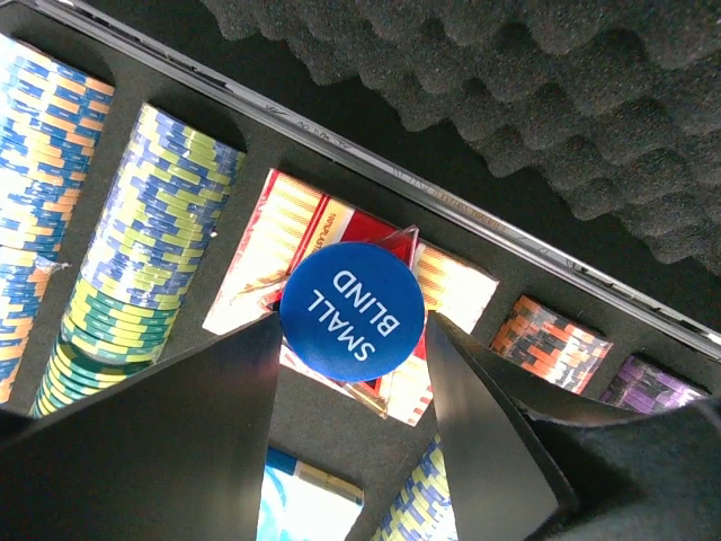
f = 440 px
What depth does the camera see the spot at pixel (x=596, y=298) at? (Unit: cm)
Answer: 16.8 centimetres
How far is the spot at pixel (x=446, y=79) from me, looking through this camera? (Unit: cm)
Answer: 11.6 centimetres
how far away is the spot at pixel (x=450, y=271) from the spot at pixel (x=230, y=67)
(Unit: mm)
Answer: 102 millimetres
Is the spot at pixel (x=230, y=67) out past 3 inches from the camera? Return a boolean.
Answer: true
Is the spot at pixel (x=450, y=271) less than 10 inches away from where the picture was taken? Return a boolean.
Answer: true
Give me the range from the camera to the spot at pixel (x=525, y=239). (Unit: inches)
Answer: 6.3 inches
